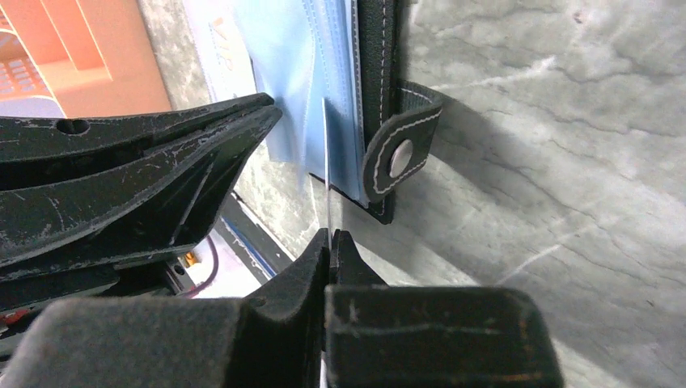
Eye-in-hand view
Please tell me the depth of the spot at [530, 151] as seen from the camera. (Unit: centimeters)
Approximately 9.2 cm.
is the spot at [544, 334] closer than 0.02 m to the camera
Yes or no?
No.
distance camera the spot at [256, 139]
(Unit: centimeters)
Approximately 17.0 cm.
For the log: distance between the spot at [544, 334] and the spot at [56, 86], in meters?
Approximately 0.398 m.
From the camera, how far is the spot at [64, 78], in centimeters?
Approximately 31.1 cm.
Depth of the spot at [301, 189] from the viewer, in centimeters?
Approximately 21.2 cm.
